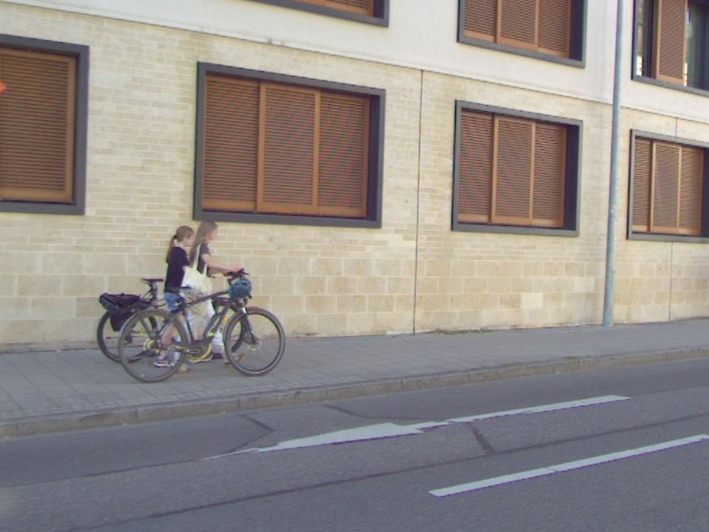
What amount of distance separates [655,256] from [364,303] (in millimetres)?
7144

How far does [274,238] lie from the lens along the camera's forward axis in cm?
1086

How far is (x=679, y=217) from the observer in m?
16.4

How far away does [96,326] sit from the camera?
9.74 meters

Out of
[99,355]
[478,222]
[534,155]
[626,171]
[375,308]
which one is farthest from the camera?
[626,171]

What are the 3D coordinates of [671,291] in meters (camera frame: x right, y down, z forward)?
(6.65, 0.51, 15.88)

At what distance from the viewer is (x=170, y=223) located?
8.83 meters

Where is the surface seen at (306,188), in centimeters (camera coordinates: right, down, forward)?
(-72, -112, 1123)

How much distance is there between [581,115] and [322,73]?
5.53 metres

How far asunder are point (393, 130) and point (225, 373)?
510cm

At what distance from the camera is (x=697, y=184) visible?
16.6 meters

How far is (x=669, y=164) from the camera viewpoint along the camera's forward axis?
52.2 ft

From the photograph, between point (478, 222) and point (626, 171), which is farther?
point (626, 171)

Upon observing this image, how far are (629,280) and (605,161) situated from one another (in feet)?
7.86

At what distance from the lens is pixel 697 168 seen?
16548mm

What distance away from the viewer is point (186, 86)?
1009 cm

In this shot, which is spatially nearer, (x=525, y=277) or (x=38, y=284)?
(x=38, y=284)

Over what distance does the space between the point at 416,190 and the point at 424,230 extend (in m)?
0.63

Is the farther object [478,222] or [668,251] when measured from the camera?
[668,251]

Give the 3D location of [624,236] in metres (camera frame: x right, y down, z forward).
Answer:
(5.33, -0.56, 14.91)

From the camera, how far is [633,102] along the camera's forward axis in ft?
48.6

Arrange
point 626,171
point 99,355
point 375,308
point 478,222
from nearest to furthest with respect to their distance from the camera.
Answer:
point 99,355 < point 375,308 < point 478,222 < point 626,171

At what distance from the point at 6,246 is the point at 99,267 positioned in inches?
44.1
